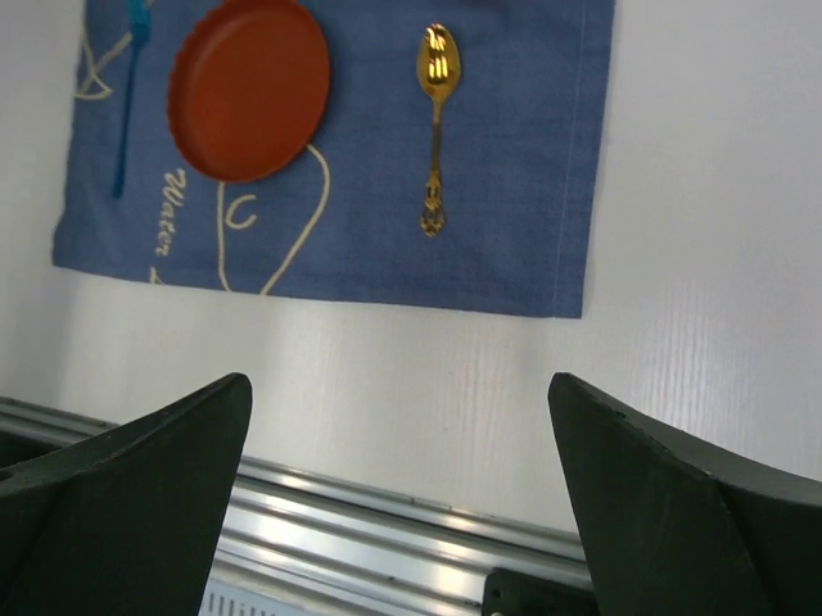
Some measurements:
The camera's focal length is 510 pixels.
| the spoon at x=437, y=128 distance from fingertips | 31.1 centimetres |
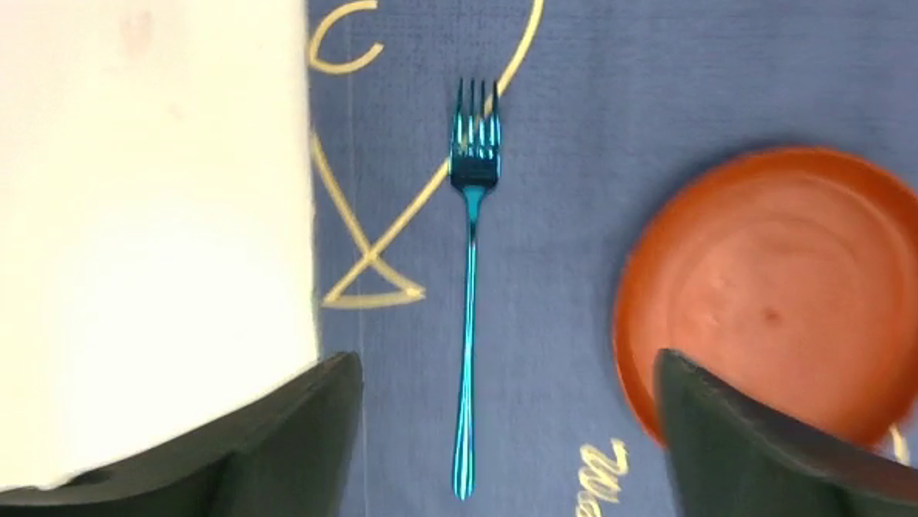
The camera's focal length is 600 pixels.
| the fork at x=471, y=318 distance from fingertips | 15.8 centimetres |
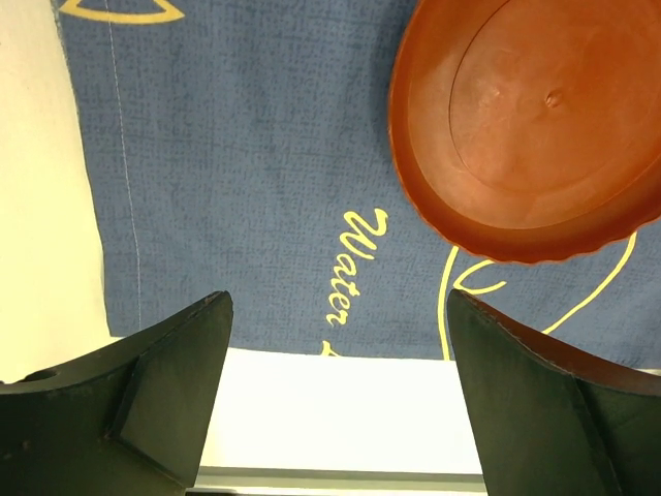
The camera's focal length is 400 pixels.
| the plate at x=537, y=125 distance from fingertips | 14.3 centimetres |
